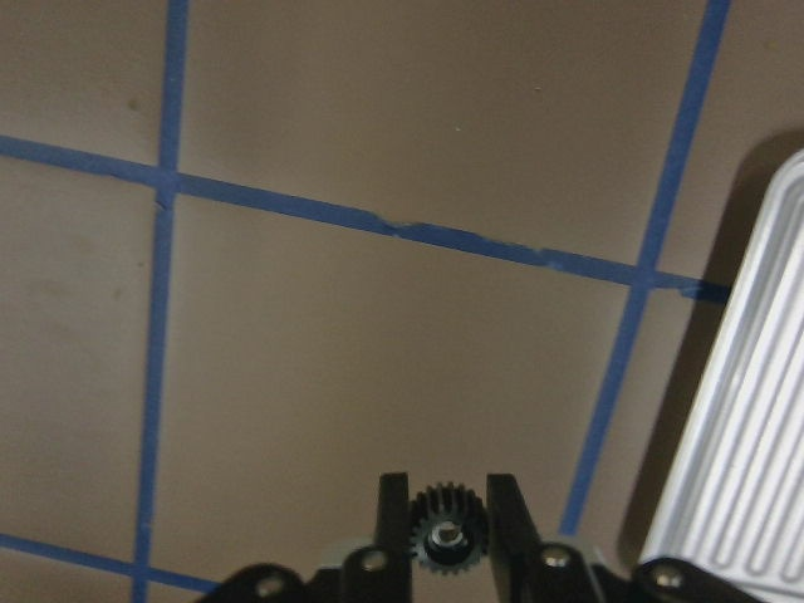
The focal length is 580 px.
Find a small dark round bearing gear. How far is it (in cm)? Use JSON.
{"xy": [447, 515], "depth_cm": 15.1}
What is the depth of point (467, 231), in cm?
28.9
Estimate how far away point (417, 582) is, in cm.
34.6
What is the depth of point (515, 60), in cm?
26.6
